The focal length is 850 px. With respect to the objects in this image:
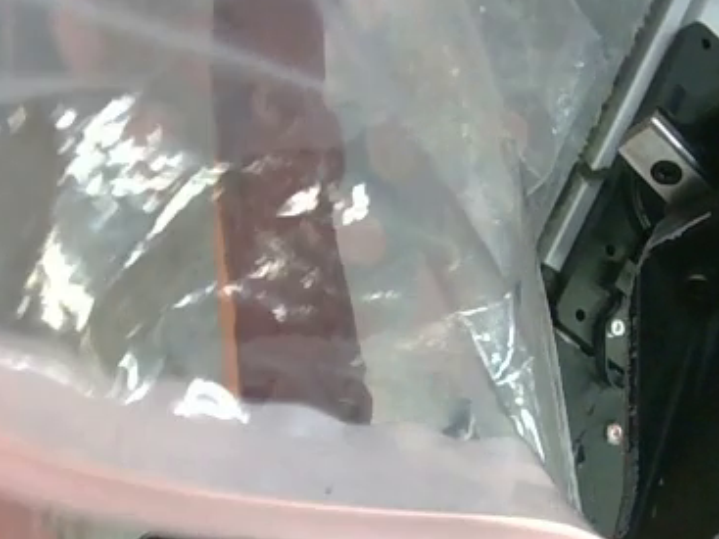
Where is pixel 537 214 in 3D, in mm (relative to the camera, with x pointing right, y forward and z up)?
(92, 448, 28)

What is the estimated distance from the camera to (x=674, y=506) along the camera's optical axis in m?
0.135

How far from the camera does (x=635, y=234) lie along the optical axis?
0.458 metres

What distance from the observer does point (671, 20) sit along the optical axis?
49.8 cm

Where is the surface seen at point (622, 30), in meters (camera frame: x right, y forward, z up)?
(0.143, 0.484, 0.130)

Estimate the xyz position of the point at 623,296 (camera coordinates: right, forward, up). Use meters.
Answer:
(0.138, 0.451, -0.015)

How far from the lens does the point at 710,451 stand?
137 mm

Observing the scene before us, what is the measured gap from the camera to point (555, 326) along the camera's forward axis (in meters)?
0.438

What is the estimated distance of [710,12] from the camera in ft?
1.676

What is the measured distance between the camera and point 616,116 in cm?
47.5

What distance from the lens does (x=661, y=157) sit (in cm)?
16.9

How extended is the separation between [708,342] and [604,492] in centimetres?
29.9

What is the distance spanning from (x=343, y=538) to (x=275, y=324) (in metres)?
0.044

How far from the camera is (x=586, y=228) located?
1.478 feet
